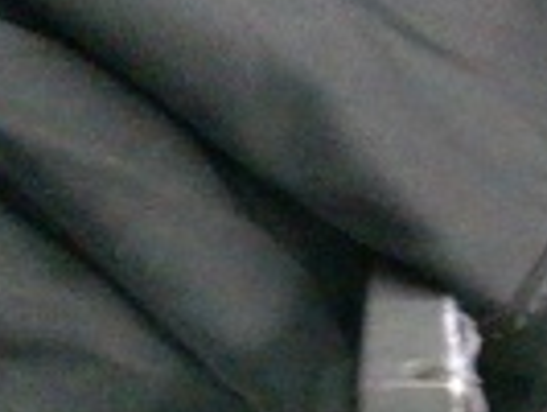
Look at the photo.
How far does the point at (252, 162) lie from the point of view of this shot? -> 0.094 m.
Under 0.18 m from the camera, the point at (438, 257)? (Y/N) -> Y.
